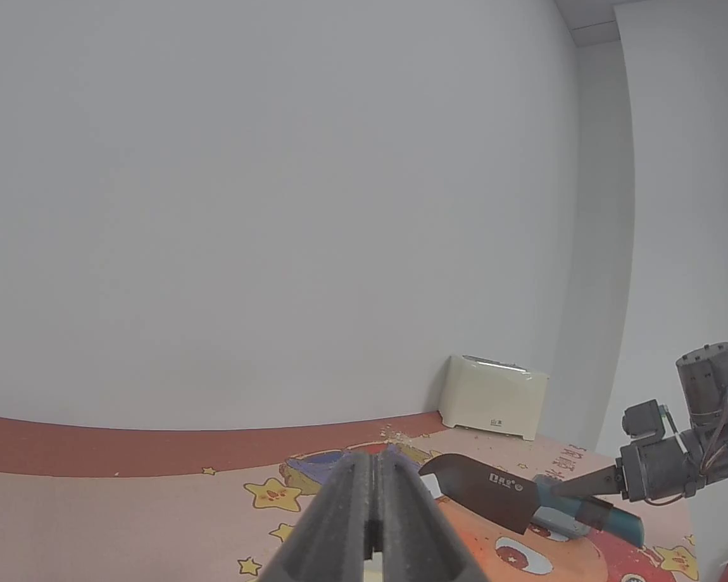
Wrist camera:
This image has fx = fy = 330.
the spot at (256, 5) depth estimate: 394 mm
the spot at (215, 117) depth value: 392 mm
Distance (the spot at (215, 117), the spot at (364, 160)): 268 mm
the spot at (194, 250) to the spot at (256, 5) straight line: 397 mm
